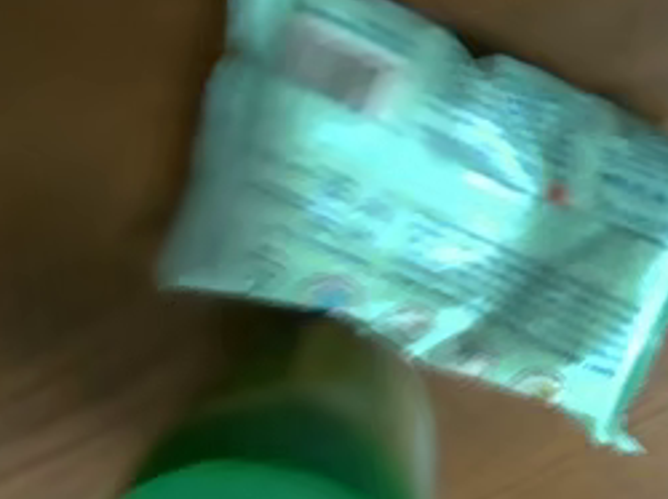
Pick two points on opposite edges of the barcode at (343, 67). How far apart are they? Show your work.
Physical size ≈ 2.5 cm
Opposite edges: (287, 42), (387, 88)
Apparent size = sqrt((387 - 287)^2 + (88 - 42)^2) = 110 px
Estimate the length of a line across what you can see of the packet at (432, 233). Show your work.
Physical size ≈ 6.9 cm
Opposite edges: (393, 343), (495, 56)
Apparent size = sqrt((495 - 393)^2 + (343 - 56)^2) = 305 px
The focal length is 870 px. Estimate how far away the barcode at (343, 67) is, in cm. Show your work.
Depth = focal length * physical size / apparent size = 870 * 2.5 / 110 = 19.8 cm
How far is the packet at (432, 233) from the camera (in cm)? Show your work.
Depth = focal length * physical size / apparent size = 870 * 6.9 / 305 = 19.7 cm
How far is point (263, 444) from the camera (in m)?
0.165
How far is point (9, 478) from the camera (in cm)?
25.3
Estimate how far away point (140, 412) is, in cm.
24.5
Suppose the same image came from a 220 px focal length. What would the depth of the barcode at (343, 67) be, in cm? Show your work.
Depth = focal length * physical size / apparent size = 220 * 2.5 / 110 = 5.0 cm
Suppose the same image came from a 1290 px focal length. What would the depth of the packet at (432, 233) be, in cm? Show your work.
Depth = focal length * physical size / apparent size = 1290 * 6.9 / 305 = 29.2 cm
